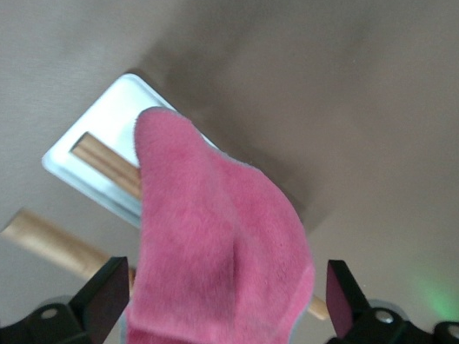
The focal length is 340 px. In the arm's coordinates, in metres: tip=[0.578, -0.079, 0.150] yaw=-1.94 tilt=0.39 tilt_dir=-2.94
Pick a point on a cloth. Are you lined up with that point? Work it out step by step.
Cloth: at (216, 236)
Where the gripper would land: (217, 231)
Error right in the image ≈ 0.000 m
Error up in the image ≈ -0.003 m
Image right, in the arm's axes = (cos(yaw), sin(yaw)) = (cos(-1.94), sin(-1.94)) = (-0.361, -0.933)
Image up, in the arm's axes = (-sin(yaw), cos(yaw)) = (0.933, -0.361)
Move = error right × image right + error up × image up = 0.000 × (-0.361, -0.933) + (-0.003) × (0.933, -0.361) = (-0.003, 0.001) m
New position = tip + move = (0.578, -0.079) + (-0.003, 0.001) = (0.575, -0.078) m
Distance to move = √((-0.003)² + 0.001²) = 0.003 m
Lined up (within 0.02 m)? 0.003 < 0.02, so yes
